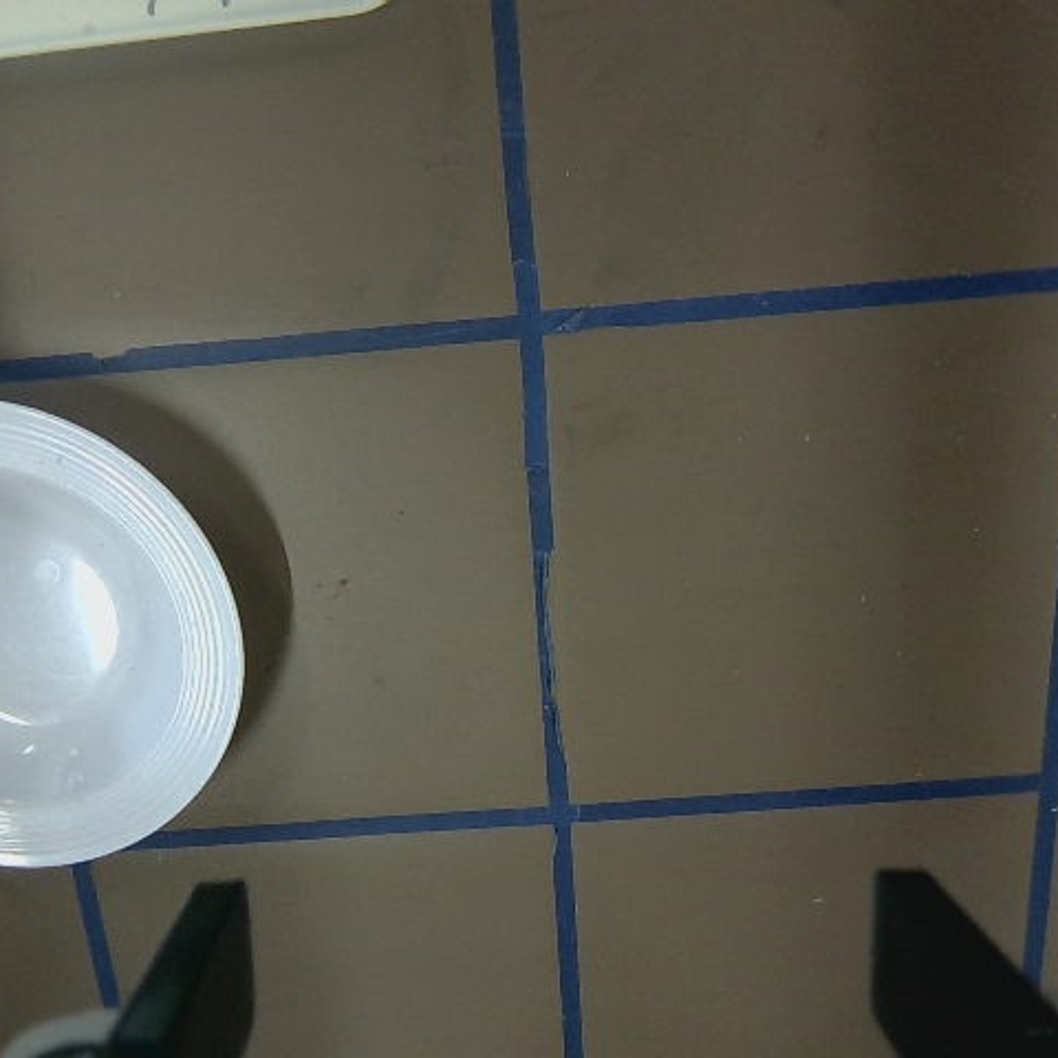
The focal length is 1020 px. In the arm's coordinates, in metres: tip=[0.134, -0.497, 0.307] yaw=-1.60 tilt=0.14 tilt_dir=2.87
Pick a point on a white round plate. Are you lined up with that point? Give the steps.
White round plate: at (5, 644)
Where the gripper would land: (529, 505)
Error right in the picture ≈ -0.246 m
Error up in the picture ≈ -0.064 m
Picture right, in the arm's axes = (cos(yaw), sin(yaw)) = (cos(-1.60), sin(-1.60)) = (-0.029, -1.000)
Picture up, in the arm's axes = (-sin(yaw), cos(yaw)) = (1.000, -0.029)
Move = error right · picture right + error up · picture up = -0.246 · (-0.029, -1.000) + (-0.064) · (1.000, -0.029) = (-0.057, 0.248) m
Target = tip + move = (0.134, -0.497) + (-0.057, 0.248) = (0.077, -0.249) m
Distance to move = √((-0.057)² + 0.248²) = 0.254 m
Lined up (within 0.02 m)? 0.254 ≥ 0.02, so no
